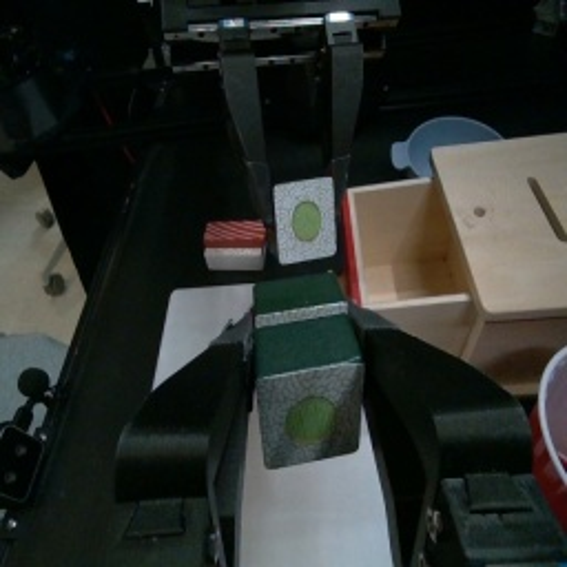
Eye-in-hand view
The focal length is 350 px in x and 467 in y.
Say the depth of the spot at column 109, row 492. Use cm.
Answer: about 30.4 cm
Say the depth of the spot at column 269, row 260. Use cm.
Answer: about 42.4 cm
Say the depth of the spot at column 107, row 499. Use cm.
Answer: about 30.1 cm
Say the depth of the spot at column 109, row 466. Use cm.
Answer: about 31.6 cm
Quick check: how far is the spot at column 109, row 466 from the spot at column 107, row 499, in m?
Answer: about 0.022 m
